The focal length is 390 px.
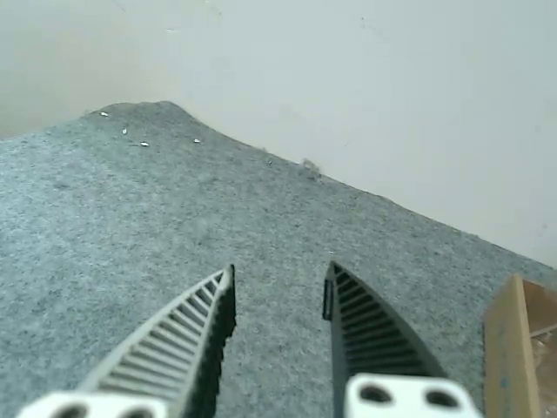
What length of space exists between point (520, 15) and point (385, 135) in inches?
6.53

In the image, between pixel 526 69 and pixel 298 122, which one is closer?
pixel 526 69

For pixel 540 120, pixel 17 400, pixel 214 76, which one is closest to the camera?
pixel 17 400

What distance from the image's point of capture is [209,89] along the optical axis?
535 millimetres

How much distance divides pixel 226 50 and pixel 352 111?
181mm

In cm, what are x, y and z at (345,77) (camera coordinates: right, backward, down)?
(8.1, -45.7, -15.6)

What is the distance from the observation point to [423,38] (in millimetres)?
399

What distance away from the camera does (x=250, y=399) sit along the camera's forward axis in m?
0.21

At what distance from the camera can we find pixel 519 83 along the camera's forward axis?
0.38 metres

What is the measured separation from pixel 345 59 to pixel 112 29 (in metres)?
0.34

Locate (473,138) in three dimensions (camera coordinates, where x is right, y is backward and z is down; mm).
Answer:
(210, -420, -78)

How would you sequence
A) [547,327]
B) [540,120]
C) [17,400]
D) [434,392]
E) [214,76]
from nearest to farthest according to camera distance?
[434,392] → [17,400] → [547,327] → [540,120] → [214,76]

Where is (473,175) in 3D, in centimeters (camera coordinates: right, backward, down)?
(21.6, -43.5, -4.0)

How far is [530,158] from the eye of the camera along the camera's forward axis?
40.3 cm

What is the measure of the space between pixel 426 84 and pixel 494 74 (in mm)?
64

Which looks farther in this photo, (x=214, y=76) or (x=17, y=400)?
(x=214, y=76)

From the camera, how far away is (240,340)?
0.24m

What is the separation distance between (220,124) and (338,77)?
0.18m

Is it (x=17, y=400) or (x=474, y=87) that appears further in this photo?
(x=474, y=87)

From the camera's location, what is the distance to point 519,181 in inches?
16.48

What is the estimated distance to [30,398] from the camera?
0.665ft

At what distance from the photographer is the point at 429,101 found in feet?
1.39

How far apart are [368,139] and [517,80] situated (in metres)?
0.16
